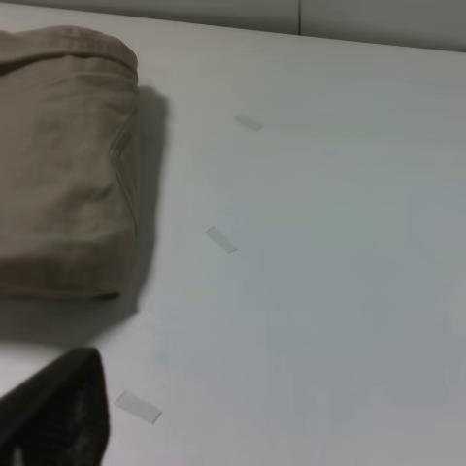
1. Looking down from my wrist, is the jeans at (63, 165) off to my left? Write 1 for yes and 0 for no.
1
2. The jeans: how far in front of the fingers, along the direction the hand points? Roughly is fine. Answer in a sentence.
The jeans lie ahead of the gripper tips, along the gripper axis, by 30 centimeters.
